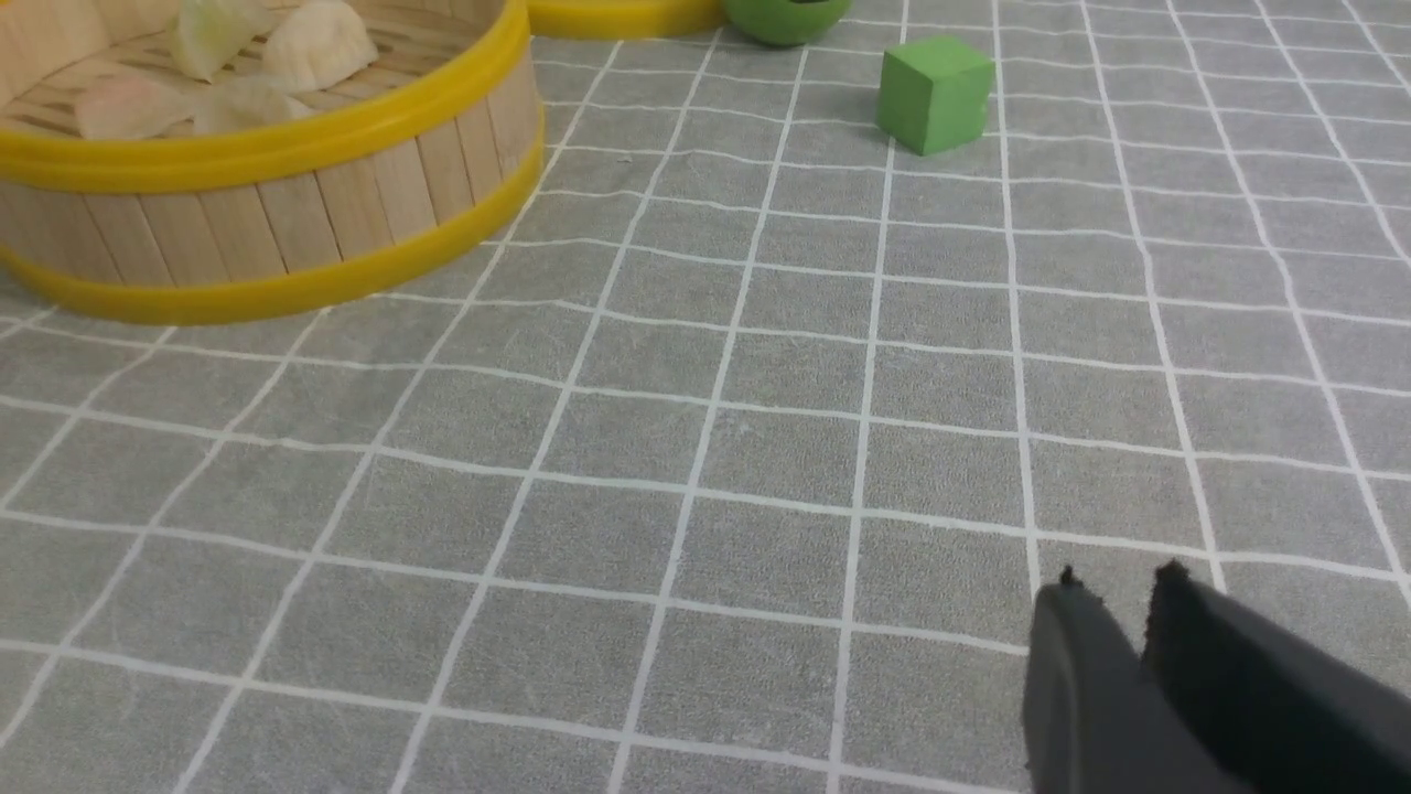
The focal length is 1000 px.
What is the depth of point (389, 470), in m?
0.30
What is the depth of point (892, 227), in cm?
39.5
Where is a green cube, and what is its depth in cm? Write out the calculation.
Location: (938, 75)
Edge pixels: (881, 89), (987, 102)
Span in the image = √((987 − 881)² + (102 − 89)²) = 107 px
Real span ≈ 4.6 cm
Distance = focal length × real span ÷ span in the image = 1000 × 4.6 ÷ 107 = 43.0 cm
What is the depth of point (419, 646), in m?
0.25
